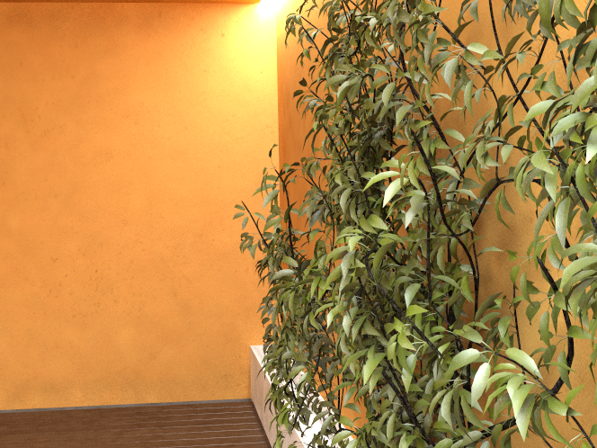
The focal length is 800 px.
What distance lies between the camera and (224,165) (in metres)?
6.00

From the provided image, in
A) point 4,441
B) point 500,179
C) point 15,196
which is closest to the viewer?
point 500,179

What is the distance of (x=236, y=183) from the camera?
6.02 meters

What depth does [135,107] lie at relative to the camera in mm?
5863

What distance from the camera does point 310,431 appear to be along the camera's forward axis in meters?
4.48

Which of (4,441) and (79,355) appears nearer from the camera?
(4,441)

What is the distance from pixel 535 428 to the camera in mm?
1595

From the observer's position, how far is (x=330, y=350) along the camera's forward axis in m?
3.05

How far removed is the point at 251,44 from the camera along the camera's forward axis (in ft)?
19.6

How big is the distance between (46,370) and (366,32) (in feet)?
14.8

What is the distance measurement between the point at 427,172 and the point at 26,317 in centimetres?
457

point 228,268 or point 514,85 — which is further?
point 228,268

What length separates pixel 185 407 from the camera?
230 inches

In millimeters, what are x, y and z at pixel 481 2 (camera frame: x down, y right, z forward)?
(-609, 502, 2201)

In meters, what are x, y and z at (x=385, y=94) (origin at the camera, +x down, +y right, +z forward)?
(-0.33, 0.22, 2.02)

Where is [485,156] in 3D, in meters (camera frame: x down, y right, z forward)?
(-0.14, 0.37, 1.63)

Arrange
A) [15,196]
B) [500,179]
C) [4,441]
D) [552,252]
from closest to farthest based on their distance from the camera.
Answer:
[552,252], [500,179], [4,441], [15,196]

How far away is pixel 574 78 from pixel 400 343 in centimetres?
71

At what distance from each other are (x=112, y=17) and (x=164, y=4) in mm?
403

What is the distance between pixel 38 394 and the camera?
5849 mm

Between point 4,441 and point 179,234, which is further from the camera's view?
point 179,234

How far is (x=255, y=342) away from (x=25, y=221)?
1.94 metres

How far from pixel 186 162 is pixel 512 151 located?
4151 mm
